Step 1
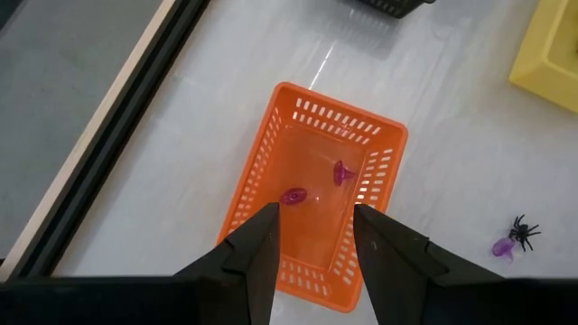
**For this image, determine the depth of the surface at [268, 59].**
30 centimeters

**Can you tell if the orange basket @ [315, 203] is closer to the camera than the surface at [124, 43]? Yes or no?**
yes

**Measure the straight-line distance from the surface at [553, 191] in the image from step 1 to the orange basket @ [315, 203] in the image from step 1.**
24 centimeters

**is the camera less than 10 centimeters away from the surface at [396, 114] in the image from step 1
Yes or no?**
no

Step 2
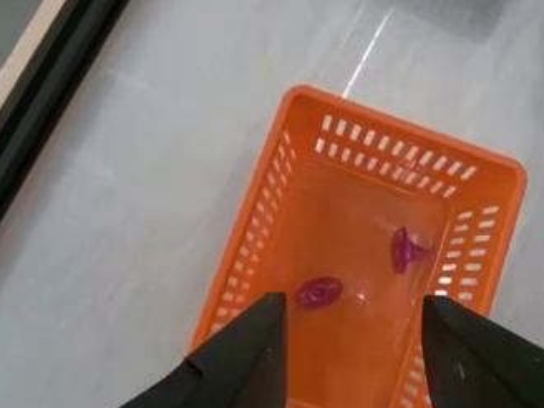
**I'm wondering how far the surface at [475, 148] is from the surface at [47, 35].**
22 centimeters

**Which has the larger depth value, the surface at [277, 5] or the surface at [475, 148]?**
the surface at [277, 5]

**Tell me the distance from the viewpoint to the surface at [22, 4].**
124 centimeters

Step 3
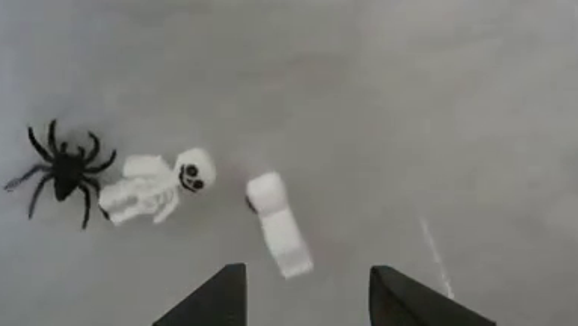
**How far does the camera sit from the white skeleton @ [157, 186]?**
14 centimeters

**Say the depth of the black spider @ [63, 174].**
14 centimeters

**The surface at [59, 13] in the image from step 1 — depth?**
116 centimeters

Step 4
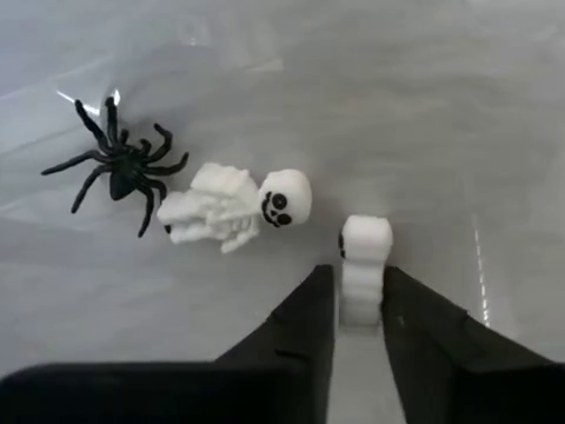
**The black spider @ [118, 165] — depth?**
9 centimeters

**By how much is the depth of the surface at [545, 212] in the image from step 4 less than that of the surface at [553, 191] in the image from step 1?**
20 centimeters

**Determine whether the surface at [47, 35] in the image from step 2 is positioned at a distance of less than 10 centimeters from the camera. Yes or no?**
no

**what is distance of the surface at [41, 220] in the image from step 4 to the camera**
11 centimeters

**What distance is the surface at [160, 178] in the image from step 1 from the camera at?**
28 centimeters

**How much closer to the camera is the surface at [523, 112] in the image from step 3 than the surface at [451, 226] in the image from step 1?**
11 centimeters

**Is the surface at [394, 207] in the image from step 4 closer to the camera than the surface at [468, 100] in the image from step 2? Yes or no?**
yes

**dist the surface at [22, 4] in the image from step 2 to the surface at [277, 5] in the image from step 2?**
113 centimeters

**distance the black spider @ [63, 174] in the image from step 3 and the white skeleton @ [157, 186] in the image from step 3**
3 centimeters

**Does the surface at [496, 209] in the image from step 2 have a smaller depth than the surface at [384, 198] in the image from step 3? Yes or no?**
no

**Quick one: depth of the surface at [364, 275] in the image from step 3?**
19 centimeters

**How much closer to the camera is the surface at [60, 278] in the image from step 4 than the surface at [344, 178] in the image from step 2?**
16 centimeters

